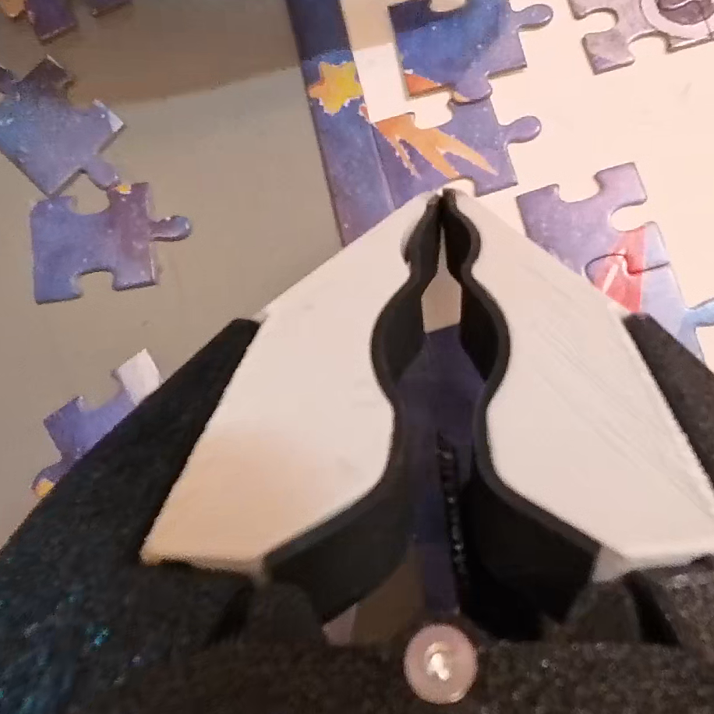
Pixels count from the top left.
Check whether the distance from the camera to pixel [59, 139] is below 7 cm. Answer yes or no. no
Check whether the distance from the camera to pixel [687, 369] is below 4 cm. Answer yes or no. no
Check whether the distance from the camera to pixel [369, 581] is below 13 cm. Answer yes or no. yes
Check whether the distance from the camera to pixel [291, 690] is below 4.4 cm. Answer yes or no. no
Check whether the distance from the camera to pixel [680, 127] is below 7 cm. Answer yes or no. no
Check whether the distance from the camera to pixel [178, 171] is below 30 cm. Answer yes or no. yes
